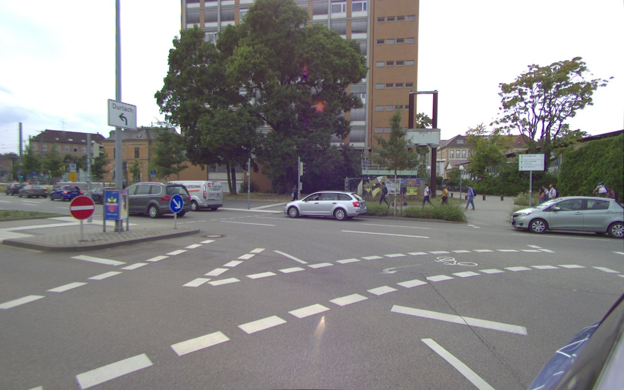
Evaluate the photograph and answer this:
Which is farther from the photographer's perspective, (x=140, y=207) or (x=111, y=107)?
(x=140, y=207)

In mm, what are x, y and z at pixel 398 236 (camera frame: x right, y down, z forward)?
(3007, 1423, 10686)

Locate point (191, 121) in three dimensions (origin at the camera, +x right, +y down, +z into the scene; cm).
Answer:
(-1276, -745, 3549)

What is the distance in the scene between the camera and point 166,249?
780 cm

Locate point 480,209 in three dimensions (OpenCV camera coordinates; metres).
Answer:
(11.18, 1.12, 20.90)

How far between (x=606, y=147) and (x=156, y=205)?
38.7 metres

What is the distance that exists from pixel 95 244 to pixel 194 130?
26920 millimetres

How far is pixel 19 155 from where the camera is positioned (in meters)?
46.2

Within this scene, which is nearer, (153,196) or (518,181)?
(153,196)

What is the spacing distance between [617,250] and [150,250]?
1232 cm

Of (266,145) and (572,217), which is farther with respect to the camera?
(266,145)

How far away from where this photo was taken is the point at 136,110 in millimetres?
10202

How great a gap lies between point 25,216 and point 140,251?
1044 cm

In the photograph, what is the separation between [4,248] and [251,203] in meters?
18.8

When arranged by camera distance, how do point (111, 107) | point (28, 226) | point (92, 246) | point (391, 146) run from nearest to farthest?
point (92, 246)
point (111, 107)
point (28, 226)
point (391, 146)

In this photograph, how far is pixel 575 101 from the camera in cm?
4071

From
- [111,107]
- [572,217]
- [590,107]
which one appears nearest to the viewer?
[111,107]

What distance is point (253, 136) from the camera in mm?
28330

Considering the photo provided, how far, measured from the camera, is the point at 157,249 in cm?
767

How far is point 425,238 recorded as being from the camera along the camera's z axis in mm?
10332

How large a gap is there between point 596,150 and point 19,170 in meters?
77.5

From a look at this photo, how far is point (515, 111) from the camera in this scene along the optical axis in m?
42.9

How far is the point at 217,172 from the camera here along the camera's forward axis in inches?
1856
